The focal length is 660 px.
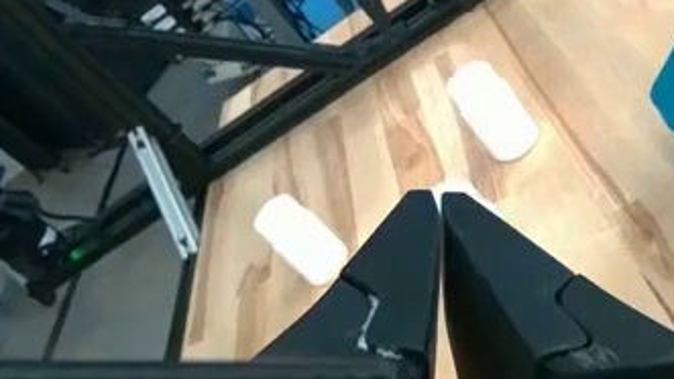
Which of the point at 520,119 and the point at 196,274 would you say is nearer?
the point at 520,119

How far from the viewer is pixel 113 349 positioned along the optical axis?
2471 millimetres

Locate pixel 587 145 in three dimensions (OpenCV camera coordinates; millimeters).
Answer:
(175, -30, 448)

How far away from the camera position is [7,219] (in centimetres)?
81.4

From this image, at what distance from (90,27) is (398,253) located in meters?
0.665

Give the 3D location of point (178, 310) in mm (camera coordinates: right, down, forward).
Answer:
(-147, 112, 652)

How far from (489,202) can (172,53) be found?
1.260ft

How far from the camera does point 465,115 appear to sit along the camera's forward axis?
46.9cm

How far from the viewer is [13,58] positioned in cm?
355.4

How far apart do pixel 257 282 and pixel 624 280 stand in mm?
325

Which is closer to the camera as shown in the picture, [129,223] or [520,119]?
[520,119]

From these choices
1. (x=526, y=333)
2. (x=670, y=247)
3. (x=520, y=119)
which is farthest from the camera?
(x=520, y=119)

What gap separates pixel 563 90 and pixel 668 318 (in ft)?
0.718

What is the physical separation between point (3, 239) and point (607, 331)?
86.5cm

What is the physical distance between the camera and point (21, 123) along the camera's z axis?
3.774m

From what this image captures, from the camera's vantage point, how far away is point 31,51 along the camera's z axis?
27.08 inches

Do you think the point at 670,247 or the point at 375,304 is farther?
the point at 670,247

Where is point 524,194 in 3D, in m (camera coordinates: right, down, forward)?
(0.132, 0.003, 0.458)

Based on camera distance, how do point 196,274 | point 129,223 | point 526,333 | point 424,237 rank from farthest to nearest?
1. point 129,223
2. point 196,274
3. point 424,237
4. point 526,333

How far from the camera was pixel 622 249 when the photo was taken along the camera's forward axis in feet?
1.245

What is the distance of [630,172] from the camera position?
41.1cm

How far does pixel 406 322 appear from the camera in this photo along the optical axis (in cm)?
6.6
